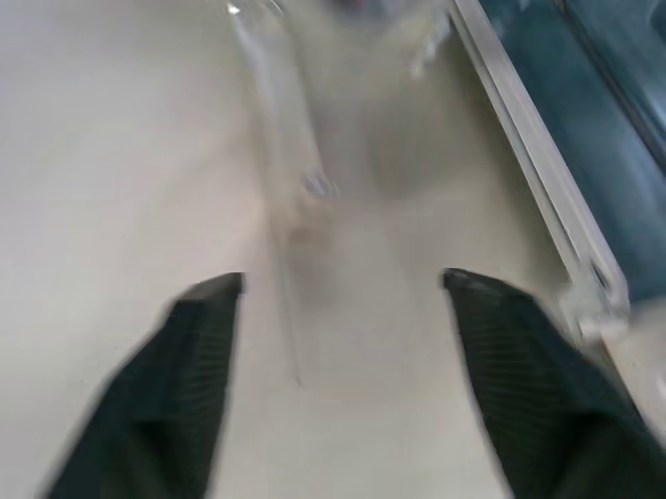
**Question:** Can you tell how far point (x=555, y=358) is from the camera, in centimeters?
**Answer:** Maybe 6.2 cm.

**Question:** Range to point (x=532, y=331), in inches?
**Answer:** The depth is 2.6 in.

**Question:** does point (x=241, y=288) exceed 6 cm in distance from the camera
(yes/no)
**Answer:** Yes

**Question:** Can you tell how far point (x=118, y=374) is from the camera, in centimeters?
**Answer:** It's about 6.3 cm away.

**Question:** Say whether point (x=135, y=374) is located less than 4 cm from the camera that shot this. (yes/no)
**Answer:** No

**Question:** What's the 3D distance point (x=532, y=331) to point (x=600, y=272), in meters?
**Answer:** Roughly 0.125 m.

